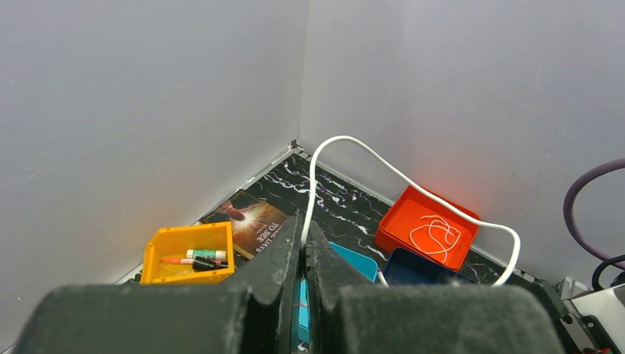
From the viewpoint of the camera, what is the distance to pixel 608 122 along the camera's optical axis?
1.792 feet

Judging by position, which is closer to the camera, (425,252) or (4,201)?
(4,201)

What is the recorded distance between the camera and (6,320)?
51.9 cm

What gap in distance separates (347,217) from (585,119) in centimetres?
48.8

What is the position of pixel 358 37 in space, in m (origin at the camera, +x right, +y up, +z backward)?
(0.098, 0.302, -0.736)

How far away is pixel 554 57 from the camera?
1.789 feet

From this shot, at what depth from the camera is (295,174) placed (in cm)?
91.4

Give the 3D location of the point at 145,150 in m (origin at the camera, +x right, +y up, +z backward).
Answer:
(-0.298, 0.048, -0.594)

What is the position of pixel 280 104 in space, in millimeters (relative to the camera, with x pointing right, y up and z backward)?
(-83, 184, -864)

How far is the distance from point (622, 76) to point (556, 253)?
0.375 metres

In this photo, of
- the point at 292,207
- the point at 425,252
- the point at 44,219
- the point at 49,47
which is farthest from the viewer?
the point at 292,207

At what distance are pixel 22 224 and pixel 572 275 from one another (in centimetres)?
101.8

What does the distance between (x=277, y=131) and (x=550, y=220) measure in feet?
2.148

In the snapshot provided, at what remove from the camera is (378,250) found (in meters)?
0.754

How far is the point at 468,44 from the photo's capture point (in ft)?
2.002

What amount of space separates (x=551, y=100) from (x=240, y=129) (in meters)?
0.610

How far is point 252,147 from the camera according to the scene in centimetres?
84.7

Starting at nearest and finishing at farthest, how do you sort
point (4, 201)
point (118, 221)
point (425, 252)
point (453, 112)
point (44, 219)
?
1. point (4, 201)
2. point (44, 219)
3. point (118, 221)
4. point (453, 112)
5. point (425, 252)

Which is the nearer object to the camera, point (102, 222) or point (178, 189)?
point (102, 222)

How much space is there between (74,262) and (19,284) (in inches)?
3.08

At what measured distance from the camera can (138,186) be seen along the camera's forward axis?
24.22 inches

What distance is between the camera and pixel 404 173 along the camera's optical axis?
33.12 inches

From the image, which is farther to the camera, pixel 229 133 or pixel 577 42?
pixel 229 133
